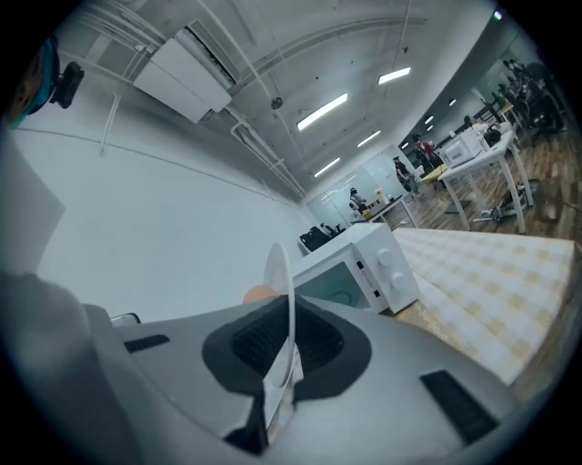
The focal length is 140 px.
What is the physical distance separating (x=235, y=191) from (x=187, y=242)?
3.507 ft

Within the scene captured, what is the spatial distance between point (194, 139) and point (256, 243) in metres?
1.59

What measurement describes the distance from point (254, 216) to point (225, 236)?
64.6 cm

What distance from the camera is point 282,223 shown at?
92.91 inches

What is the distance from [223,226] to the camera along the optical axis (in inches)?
39.49

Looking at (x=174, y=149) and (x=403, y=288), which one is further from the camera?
(x=174, y=149)

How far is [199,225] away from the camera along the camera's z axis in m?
0.79

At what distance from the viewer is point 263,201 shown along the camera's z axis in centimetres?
221.1

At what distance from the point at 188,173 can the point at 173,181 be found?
9.40 inches

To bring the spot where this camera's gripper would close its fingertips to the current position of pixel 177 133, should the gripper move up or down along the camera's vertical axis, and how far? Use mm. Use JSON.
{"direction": "up", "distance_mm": 1131}

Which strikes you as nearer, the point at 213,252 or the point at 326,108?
the point at 213,252

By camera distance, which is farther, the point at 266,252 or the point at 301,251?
the point at 301,251

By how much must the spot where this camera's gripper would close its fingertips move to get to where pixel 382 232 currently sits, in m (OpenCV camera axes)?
(0.224, -0.049, 0.182)

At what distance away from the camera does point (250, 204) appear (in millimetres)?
1692

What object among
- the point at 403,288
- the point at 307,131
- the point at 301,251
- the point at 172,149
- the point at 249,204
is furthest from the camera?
the point at 307,131

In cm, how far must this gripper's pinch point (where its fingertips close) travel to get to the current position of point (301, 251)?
224.8

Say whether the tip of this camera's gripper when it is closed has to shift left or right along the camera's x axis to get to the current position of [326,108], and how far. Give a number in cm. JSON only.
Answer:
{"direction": "right", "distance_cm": 67.0}

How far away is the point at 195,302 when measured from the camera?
49.7 cm

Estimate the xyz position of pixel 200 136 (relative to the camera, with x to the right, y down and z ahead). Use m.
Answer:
(-1.302, -1.362, 1.551)

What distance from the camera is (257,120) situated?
7.645ft

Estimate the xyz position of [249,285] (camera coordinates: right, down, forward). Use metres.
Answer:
(-0.271, 0.370, 0.859)

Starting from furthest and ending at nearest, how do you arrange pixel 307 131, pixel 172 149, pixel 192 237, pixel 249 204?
1. pixel 307 131
2. pixel 249 204
3. pixel 172 149
4. pixel 192 237

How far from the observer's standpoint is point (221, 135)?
79.09 inches

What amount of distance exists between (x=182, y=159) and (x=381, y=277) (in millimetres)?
1525

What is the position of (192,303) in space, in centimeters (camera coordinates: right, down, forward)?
(-42.9, 32.3, 48.4)

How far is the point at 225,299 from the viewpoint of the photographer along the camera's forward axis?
0.64 m

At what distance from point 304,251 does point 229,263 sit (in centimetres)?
176.1
